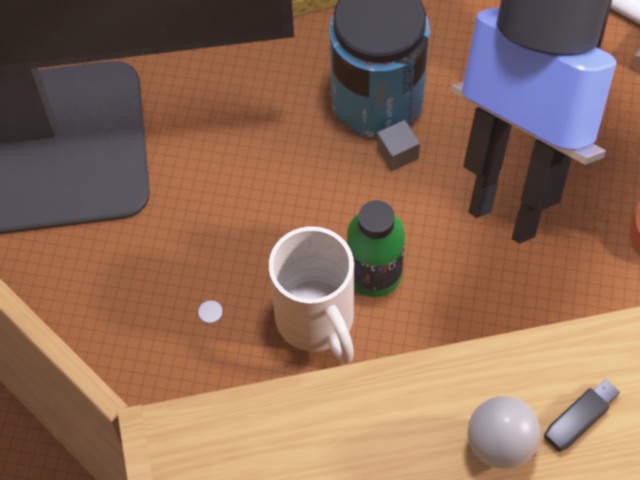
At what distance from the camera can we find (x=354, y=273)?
4.104ft

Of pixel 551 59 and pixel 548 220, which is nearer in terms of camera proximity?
pixel 551 59

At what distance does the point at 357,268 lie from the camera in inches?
48.68

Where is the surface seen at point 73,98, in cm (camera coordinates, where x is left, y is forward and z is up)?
(23.3, 136.5, 13.4)

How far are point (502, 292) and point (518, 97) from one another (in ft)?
1.149

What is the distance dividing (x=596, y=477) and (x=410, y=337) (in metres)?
0.409

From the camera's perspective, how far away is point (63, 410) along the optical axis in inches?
40.88

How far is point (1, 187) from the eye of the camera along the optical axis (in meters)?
1.323

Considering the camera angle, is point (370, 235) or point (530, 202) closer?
point (530, 202)

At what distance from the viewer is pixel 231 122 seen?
1361mm

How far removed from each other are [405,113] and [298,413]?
0.497 metres

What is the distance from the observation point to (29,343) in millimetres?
925

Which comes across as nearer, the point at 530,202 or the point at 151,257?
the point at 530,202

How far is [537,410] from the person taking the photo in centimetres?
88.3

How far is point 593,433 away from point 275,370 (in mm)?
424

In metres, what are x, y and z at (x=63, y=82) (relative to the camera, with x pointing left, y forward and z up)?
(0.244, 1.374, 0.150)

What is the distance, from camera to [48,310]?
1277mm
